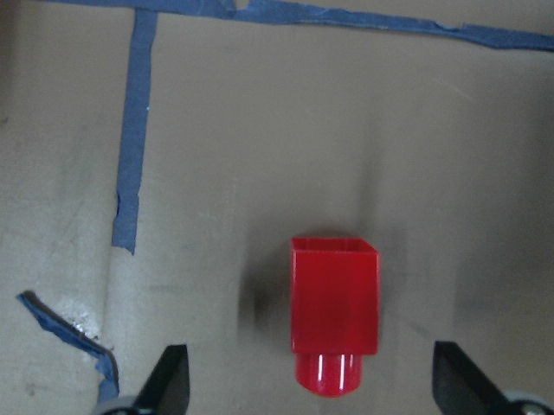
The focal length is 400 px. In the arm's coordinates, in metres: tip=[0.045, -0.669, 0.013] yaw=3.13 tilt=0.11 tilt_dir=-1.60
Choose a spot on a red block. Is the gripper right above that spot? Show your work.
Red block: at (335, 315)
Where the gripper would land: (308, 352)
Error right in the image ≈ 0.009 m
Error up in the image ≈ 0.020 m
Image right, in the arm's axes = (cos(yaw), sin(yaw)) = (cos(3.13), sin(3.13)) = (-1.000, 0.012)
Image up, in the arm's axes = (-sin(yaw), cos(yaw)) = (-0.012, -1.000)
Move = error right × image right + error up × image up = 0.009 × (-1.000, 0.012) + 0.020 × (-0.012, -1.000) = (-0.009, -0.020) m
New position = tip + move = (0.045, -0.669) + (-0.009, -0.020) = (0.036, -0.689) m
Length of the move = √((-0.009)² + (-0.020)²) = 0.022 m
Lined up (within 0.02 m)? 0.022 ≥ 0.02, so no
